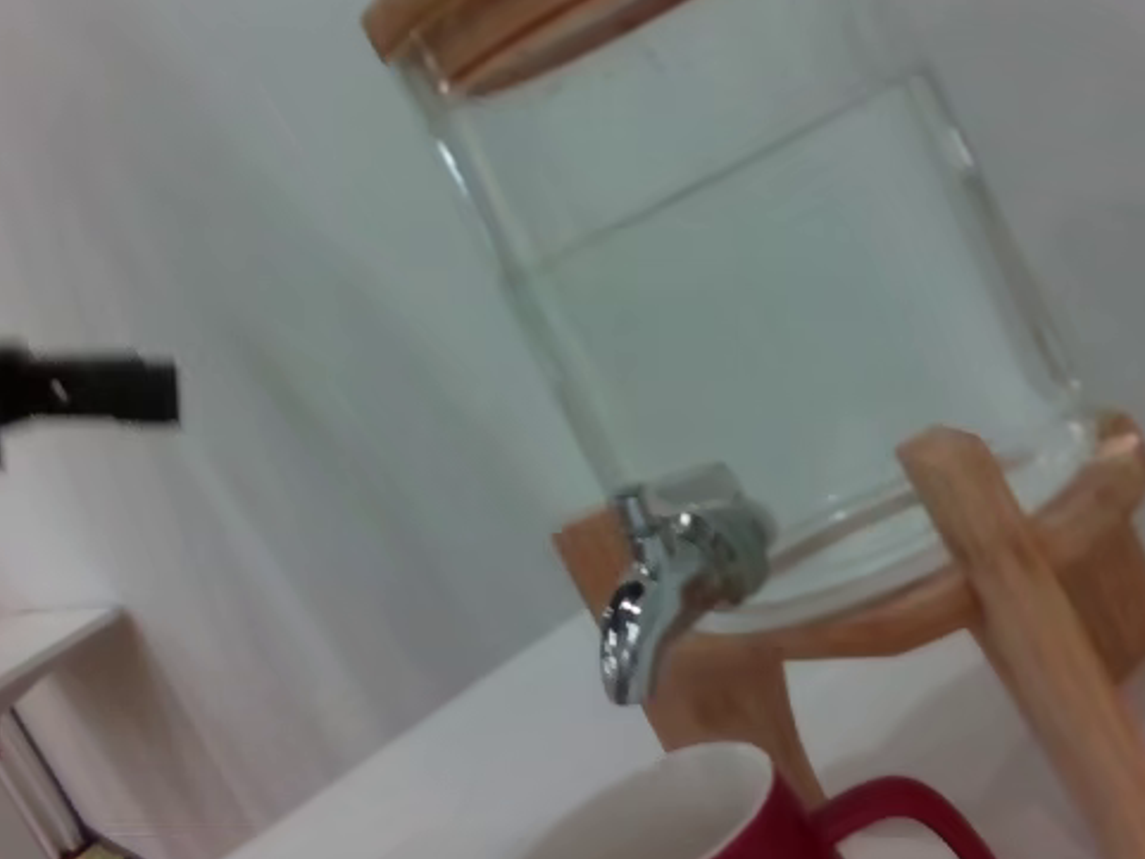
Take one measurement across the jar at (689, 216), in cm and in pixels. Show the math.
True size ≈ 13.8 cm
Endpoints: (510, 298), (944, 101)
Size in pixels = √((944 − 510)² + (298 − 101)²) = 477 px
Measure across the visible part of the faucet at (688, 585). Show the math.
True size ≈ 3.9 cm
Endpoints: (621, 579), (751, 592)
Size in pixels = √((751 − 621)² + (592 − 579)²) = 131 px
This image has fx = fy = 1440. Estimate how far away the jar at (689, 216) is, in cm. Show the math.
Depth = focal length × true size / size in pixels = 1440 × 13.8 / 477 = 41.7 cm
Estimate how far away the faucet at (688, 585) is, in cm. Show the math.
Depth = focal length × true size / size in pixels = 1440 × 3.9 / 131 = 42.9 cm
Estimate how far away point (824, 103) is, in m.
0.403
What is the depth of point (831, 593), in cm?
42.5
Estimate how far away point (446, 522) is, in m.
1.027
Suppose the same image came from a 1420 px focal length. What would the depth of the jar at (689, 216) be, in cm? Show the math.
Depth = focal length × true size / size in pixels = 1420 × 13.8 / 477 = 41.1 cm
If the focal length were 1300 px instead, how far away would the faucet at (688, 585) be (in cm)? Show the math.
Depth = focal length × true size / size in pixels = 1300 × 3.9 / 131 = 38.7 cm
